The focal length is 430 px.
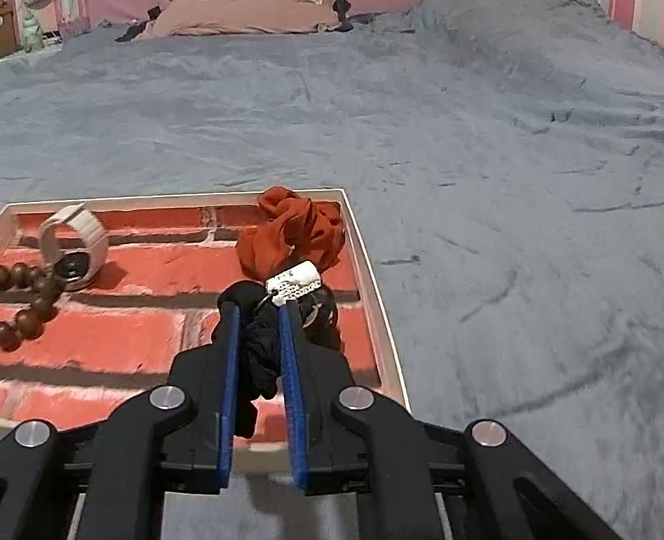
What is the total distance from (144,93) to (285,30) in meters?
0.734

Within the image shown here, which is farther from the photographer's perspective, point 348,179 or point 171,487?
point 348,179

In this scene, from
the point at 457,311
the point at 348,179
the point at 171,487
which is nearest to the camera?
the point at 171,487

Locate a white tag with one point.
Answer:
(296, 281)

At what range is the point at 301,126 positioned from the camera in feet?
1.879

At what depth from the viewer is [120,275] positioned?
1.050 feet

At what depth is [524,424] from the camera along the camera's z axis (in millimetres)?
236

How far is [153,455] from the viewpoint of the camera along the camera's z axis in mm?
62

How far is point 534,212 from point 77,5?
2.044 meters

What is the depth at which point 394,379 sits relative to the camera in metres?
0.232

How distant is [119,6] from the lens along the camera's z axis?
1.384 m

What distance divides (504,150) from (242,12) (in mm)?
1192

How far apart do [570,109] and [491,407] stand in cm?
54.9

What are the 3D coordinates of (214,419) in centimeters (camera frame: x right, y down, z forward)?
(-2.0, 2.7, 7.3)

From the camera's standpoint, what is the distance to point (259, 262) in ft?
1.003

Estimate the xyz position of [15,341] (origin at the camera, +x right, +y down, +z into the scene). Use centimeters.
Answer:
(-22.2, 6.0, 24.8)

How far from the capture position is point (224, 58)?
2.905 feet

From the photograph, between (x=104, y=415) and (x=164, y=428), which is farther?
(x=104, y=415)
